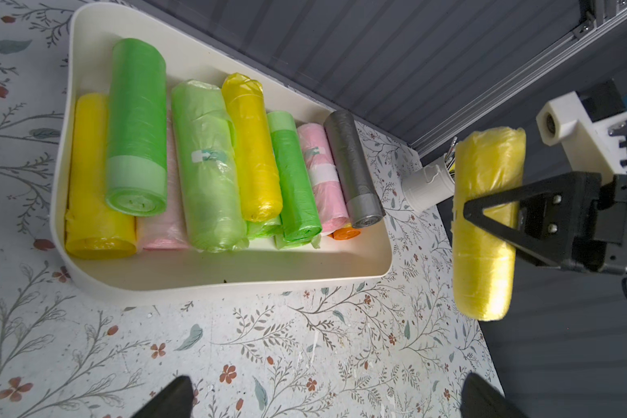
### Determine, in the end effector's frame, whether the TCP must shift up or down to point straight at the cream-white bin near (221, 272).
down

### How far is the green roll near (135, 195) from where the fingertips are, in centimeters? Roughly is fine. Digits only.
19

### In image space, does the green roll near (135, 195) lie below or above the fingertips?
above

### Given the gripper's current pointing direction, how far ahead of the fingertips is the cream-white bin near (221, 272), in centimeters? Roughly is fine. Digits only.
18

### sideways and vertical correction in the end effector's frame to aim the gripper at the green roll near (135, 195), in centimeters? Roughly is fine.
left 14, up 2

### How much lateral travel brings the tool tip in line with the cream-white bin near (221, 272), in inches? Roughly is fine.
left 4

